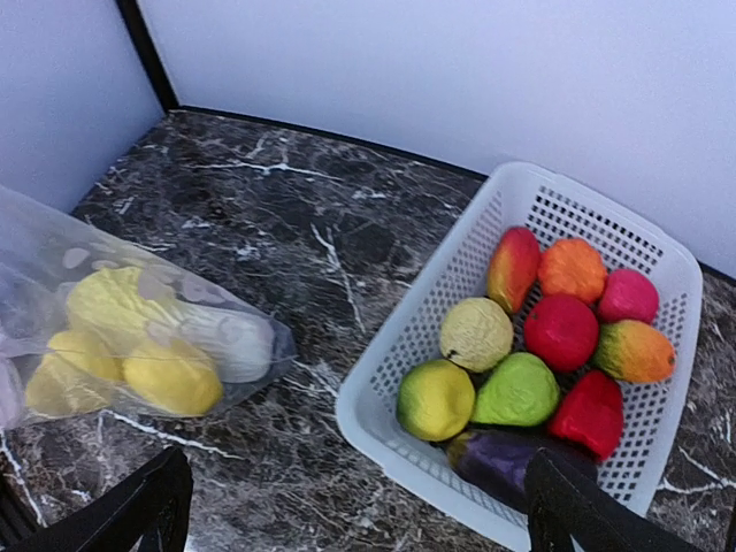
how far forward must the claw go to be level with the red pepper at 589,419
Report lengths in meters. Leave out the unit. 0.142
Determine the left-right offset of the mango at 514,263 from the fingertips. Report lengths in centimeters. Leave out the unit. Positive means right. 16.6
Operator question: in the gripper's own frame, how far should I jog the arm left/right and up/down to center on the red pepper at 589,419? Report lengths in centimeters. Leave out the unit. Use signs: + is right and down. 19.9, 14.5
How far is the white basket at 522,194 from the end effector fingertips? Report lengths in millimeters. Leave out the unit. 399
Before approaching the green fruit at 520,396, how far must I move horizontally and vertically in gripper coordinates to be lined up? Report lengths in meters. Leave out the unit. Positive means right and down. 0.139, 0.139
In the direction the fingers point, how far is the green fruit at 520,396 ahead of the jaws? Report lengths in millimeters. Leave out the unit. 174
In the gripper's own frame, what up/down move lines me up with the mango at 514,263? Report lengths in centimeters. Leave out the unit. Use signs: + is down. 7.1
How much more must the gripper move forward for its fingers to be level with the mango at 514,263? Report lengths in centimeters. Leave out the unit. 30.3
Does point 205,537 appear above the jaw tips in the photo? no
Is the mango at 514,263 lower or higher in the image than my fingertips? higher
